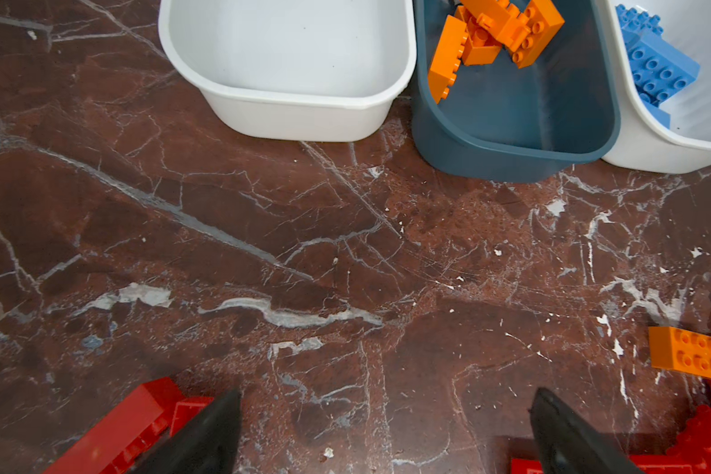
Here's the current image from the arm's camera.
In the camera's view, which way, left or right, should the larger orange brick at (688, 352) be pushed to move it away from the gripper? right
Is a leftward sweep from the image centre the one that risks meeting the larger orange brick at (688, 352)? no
